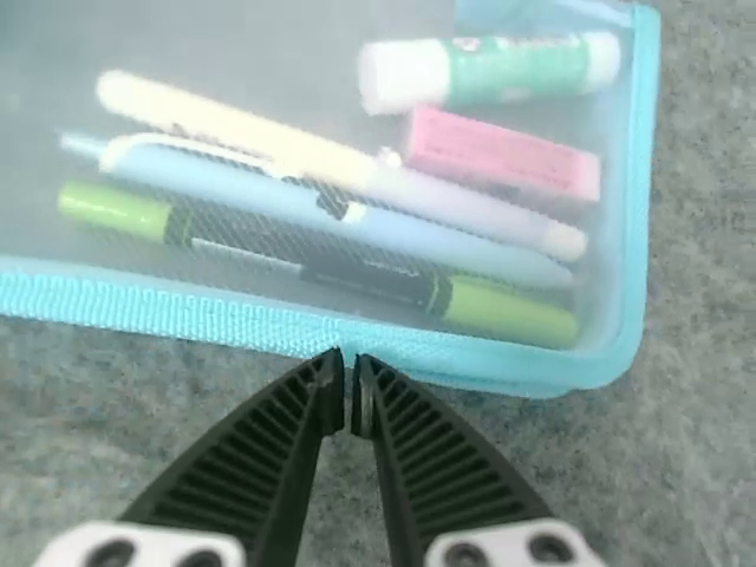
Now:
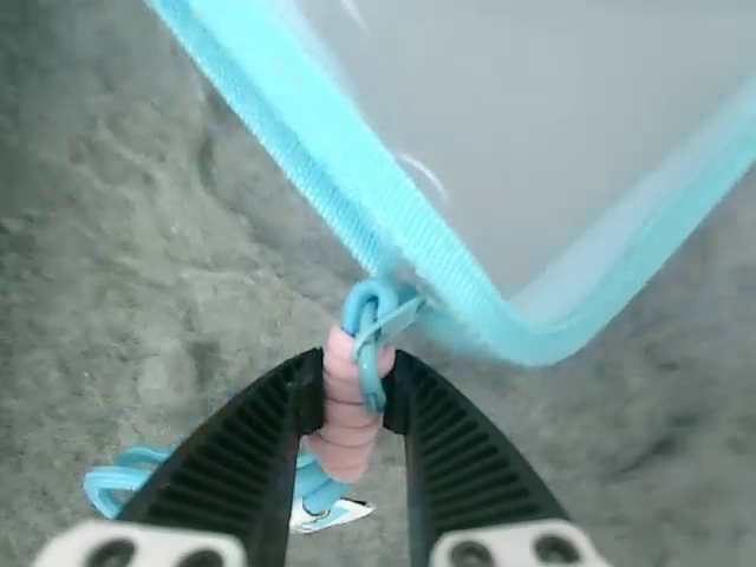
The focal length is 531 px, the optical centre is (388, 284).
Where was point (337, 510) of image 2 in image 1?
out of view
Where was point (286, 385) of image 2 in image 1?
on the gripper
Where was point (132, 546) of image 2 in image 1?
on the gripper
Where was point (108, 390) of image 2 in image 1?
out of view
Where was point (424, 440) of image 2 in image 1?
on the gripper
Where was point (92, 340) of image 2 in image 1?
out of view
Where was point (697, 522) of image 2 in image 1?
out of view
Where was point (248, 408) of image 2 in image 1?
on the gripper
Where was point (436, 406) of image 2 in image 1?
on the gripper
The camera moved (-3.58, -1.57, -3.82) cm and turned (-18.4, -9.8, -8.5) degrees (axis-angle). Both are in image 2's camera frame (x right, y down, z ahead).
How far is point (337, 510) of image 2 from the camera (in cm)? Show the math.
Same point in image 1: out of view, so can't triangulate
Depth ~ 19.2 cm
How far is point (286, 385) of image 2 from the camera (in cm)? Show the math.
Same point in image 1: it moves with the camera, so can't triangulate
Depth ~ 11.5 cm
